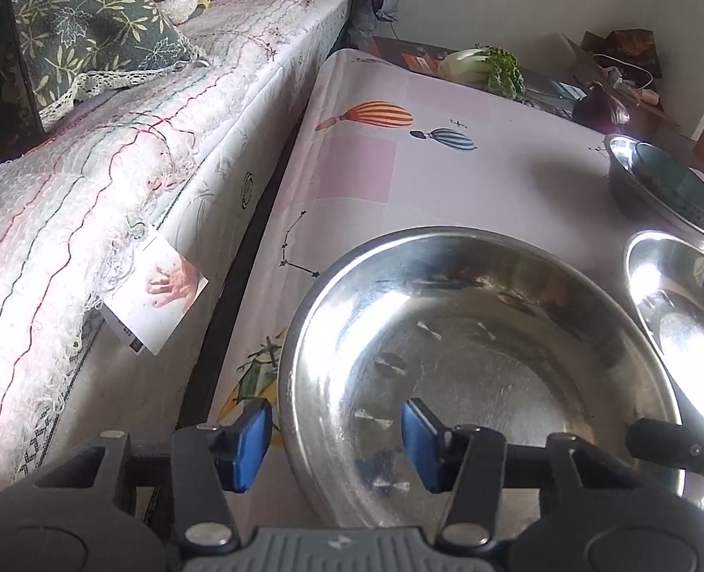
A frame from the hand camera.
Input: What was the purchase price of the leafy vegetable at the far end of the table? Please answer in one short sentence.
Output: The price of the vegetable cannot be determined from the photo.
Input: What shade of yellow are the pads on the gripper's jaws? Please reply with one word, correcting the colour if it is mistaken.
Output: Blue
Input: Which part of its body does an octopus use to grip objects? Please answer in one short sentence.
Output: An octopus grips objects with the suckers on its arms.
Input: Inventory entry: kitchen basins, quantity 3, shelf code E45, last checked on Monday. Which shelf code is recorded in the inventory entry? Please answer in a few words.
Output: Shelf code E45
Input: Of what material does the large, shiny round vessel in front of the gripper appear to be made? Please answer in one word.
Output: Metal
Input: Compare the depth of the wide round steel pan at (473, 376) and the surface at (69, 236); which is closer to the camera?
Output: the surface at (69, 236)
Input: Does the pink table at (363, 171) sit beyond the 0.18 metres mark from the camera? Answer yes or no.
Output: yes
